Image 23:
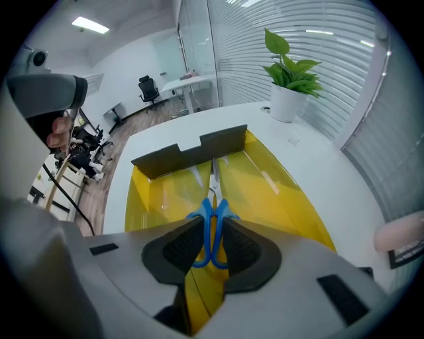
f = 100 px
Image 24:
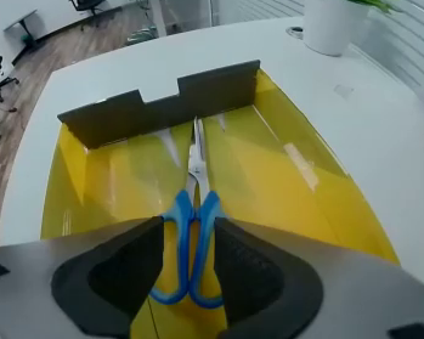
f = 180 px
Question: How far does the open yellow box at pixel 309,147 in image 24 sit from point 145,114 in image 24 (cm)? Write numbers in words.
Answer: Fourteen centimetres.

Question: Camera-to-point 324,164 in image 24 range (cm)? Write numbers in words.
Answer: Twelve centimetres.

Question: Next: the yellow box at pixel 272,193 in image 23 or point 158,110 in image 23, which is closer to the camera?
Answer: The yellow box at pixel 272,193 in image 23.

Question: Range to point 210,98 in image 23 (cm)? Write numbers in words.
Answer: One hundred twenty-seven centimetres.

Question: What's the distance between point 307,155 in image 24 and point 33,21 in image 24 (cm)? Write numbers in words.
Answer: Five hundred three centimetres.

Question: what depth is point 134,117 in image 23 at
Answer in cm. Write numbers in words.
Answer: Two hundred ninety-three centimetres.

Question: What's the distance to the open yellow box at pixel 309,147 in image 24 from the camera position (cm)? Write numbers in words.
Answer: Thirteen centimetres.

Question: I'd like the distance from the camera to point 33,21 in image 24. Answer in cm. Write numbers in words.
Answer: One hundred ninety-one centimetres.

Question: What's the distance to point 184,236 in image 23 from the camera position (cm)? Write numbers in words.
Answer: Six centimetres.

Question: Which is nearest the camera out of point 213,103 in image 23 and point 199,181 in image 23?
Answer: Point 199,181 in image 23.

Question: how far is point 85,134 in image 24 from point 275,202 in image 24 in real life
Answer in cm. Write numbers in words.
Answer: Eighteen centimetres.

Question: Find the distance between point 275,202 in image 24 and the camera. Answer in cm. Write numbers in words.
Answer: Fifteen centimetres.

